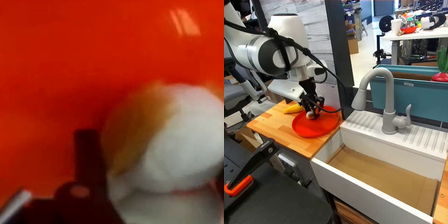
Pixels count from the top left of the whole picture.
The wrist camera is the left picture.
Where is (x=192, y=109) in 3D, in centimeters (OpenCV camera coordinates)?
(2.1, -0.1, 14.7)

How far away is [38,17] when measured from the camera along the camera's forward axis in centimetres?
15.7

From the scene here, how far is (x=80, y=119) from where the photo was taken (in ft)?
0.566

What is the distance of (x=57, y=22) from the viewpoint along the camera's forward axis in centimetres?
15.9

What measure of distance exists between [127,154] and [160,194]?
1.4 cm

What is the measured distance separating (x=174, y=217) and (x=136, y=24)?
0.187ft

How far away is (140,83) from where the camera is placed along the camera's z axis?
0.562 feet

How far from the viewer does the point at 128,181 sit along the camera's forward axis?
0.150m

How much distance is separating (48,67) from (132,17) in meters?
0.029

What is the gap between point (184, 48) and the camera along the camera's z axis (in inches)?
6.65

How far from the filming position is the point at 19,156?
6.86 inches

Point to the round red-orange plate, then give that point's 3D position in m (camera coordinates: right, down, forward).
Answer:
(14, 21), at (-0.028, -0.026, 0.157)

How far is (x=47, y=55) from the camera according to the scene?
0.162 metres

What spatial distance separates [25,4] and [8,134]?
4.2cm

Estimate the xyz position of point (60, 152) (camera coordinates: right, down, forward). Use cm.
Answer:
(-1.7, 1.3, 17.6)
